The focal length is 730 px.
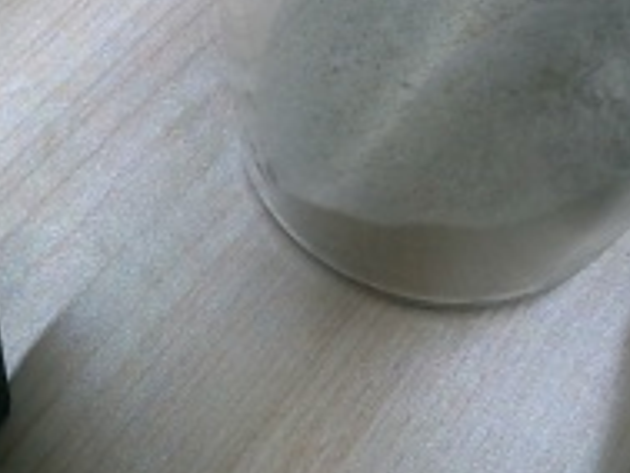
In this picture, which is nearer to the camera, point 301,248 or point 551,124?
point 551,124

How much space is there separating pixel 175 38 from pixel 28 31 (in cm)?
2.4

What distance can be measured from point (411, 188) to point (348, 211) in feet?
0.04

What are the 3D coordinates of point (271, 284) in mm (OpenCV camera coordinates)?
(-6, 7, 101)

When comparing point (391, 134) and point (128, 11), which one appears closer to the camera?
point (391, 134)

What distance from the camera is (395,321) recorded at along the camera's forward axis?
10.0 cm

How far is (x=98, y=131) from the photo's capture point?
0.11 m

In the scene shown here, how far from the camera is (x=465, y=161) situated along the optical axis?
6.7 centimetres

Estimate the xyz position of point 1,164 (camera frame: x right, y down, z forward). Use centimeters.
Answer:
(-4.7, -1.1, 10.8)

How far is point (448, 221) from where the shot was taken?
7.7 cm

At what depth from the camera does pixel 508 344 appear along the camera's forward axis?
3.89 inches

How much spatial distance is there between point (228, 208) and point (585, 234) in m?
0.05

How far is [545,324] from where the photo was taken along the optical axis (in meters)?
0.10

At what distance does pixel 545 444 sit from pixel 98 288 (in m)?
0.06

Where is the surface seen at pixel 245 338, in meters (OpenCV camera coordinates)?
(-0.010, 0.014, 0.098)

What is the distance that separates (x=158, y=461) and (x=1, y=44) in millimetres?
71

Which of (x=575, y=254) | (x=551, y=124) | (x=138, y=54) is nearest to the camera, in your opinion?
(x=551, y=124)

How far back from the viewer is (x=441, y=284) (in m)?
0.09

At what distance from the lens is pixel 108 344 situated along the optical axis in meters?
0.10

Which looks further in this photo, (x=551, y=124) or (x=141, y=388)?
(x=141, y=388)

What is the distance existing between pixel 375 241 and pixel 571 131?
3.0 cm

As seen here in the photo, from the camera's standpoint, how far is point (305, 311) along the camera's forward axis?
100 mm

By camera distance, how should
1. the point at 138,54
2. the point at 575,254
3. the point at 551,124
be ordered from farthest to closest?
the point at 138,54, the point at 575,254, the point at 551,124
